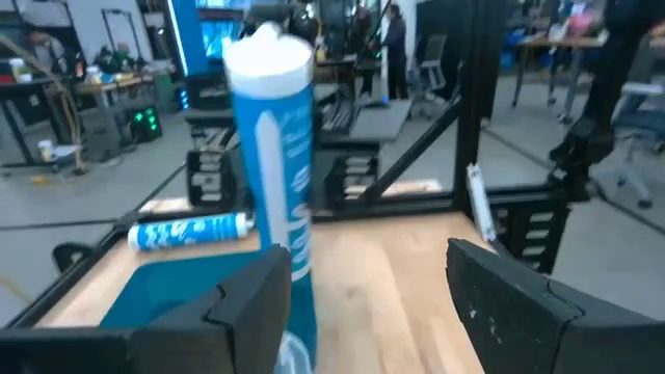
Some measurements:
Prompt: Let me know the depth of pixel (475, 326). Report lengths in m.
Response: around 0.087 metres

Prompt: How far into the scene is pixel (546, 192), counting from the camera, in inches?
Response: around 28.5 inches

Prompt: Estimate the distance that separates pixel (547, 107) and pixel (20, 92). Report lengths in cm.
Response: around 634.9 centimetres

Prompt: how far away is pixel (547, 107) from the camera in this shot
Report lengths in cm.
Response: around 467.8 centimetres

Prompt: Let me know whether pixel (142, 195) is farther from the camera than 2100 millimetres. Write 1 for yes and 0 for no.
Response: 1

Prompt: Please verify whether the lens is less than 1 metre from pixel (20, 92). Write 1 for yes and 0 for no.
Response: 0

